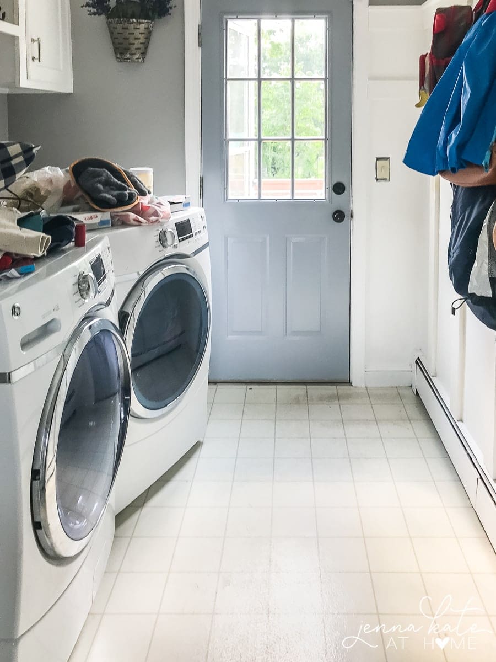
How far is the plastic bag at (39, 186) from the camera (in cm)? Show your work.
Edge pixels: (0, 192), (64, 193)
Physical size: about 20.3 cm
Size in the image = sqrt((64 - 0)^2 + (193 - 192)^2) = 64 px
Focal length: about 720 px
Distance from the camera = focal length * physical size / size in the image = 720 * 20.3 / 64 = 228.4 cm
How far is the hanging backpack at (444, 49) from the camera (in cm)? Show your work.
Edge pixels: (472, 9), (415, 105)
Physical size: about 34.2 cm
Size in the image = sqrt((472 - 415)^2 + (105 - 9)^2) = 112 px
Distance from the camera = focal length * physical size / size in the image = 720 * 34.2 / 112 = 219.9 cm
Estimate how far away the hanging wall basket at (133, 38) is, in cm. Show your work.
Edge pixels: (106, 24), (154, 24)
Physical size: about 21.8 cm
Size in the image = 154 - 106 = 48 px
Distance from the camera = focal length * physical size / size in the image = 720 * 21.8 / 48 = 327.0 cm
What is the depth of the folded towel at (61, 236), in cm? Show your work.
Edge pixels: (55, 214), (55, 251)
Physical size: about 8.8 cm
Size in the image = 251 - 214 = 37 px
Distance from the camera = focal length * physical size / size in the image = 720 * 8.8 / 37 = 171.2 cm
